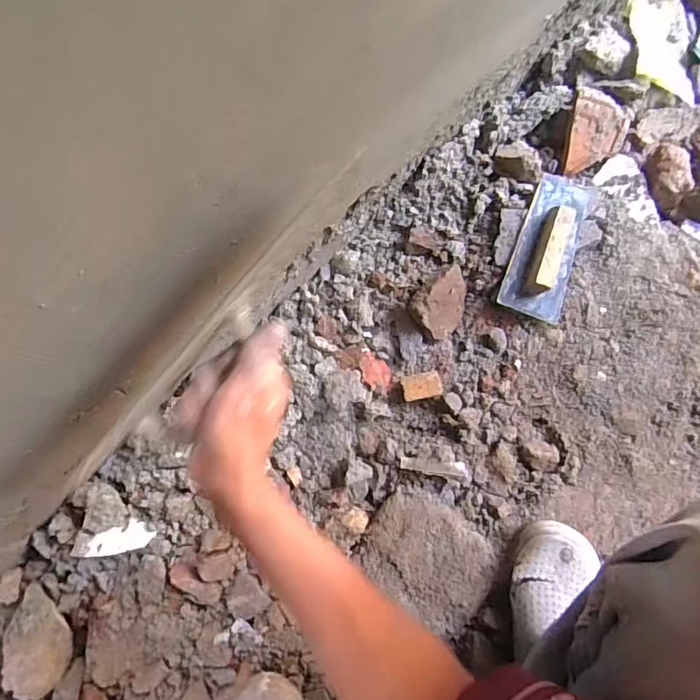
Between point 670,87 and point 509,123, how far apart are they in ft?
0.835

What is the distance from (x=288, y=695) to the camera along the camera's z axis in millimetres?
553

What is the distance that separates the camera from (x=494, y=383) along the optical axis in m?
0.623

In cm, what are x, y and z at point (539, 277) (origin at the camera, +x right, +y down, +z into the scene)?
(22.5, -8.6, 59.5)

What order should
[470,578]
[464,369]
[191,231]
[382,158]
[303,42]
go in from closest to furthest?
[303,42]
[191,231]
[382,158]
[470,578]
[464,369]

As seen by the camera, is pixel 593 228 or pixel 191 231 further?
pixel 593 228

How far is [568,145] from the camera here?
2.234 ft

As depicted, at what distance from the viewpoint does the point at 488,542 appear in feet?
1.899

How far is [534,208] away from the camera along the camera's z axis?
644 millimetres

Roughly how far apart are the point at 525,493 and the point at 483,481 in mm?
53

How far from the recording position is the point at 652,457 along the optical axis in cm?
59.9

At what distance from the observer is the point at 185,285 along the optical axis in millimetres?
394

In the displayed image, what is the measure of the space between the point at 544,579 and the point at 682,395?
0.933 ft

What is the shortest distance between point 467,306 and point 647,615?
1.459 feet

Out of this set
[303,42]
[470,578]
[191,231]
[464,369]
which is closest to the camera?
[303,42]

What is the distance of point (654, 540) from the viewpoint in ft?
0.834

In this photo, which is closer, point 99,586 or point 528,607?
point 528,607

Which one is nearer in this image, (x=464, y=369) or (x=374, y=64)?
(x=374, y=64)

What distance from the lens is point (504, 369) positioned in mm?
633

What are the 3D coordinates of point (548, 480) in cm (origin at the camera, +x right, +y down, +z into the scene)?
(23.8, 15.7, 60.2)

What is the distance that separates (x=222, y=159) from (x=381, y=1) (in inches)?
5.51

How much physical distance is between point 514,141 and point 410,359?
0.319 meters

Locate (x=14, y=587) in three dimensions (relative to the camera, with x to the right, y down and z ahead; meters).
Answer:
(-0.420, 0.297, 0.627)
